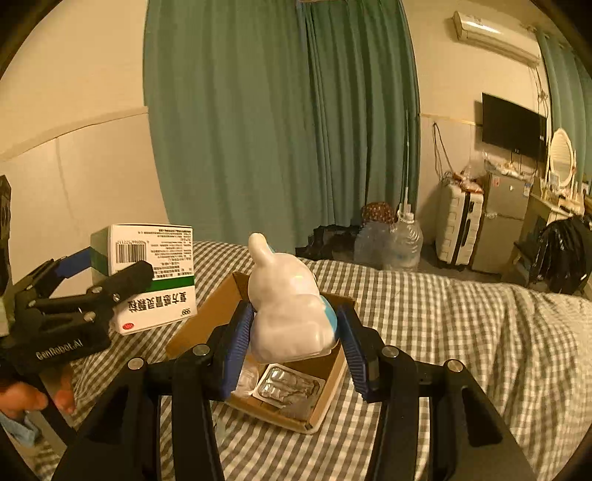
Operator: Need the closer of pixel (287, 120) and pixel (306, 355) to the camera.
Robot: pixel (306, 355)
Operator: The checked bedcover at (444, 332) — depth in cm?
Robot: 32.4 centimeters
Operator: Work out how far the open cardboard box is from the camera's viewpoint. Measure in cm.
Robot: 36.3 centimeters
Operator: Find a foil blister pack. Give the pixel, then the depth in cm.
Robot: (289, 386), 30.5 centimeters
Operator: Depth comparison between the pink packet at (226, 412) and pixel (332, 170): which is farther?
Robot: not in view
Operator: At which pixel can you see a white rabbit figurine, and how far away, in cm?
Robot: (290, 307), 10.2 centimeters
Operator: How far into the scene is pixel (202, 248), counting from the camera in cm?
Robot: 62.6 centimeters
